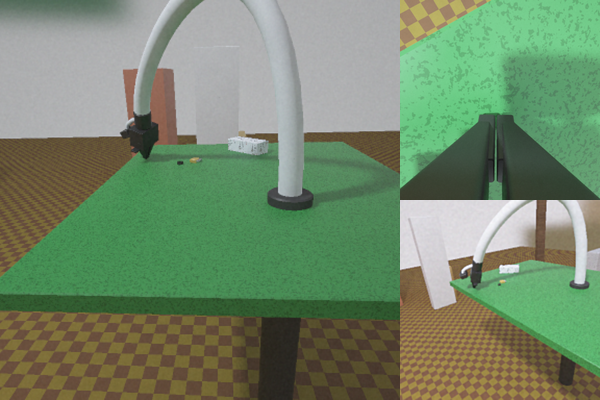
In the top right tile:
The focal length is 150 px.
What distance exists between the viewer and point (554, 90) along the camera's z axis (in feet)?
0.29

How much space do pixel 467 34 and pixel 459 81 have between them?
0.02m

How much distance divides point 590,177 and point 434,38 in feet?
0.47

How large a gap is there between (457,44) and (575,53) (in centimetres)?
6.4

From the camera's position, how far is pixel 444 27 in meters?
0.07

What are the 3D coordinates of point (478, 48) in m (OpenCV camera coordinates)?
(-0.010, -0.024, 0.071)

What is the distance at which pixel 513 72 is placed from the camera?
79 mm

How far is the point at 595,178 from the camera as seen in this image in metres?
0.12

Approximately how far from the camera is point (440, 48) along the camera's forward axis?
0.217 ft

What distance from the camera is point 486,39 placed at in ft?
0.23

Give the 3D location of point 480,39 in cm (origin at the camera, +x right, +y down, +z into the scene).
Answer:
(-0.9, -2.8, 7.0)

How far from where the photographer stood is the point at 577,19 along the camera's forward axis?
81mm

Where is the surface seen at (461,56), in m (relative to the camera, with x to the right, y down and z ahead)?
(-0.018, -0.020, 0.070)

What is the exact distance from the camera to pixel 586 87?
95 millimetres

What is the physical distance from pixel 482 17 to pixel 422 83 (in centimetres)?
4.0

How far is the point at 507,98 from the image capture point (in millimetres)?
82

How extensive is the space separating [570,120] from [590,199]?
7.3cm
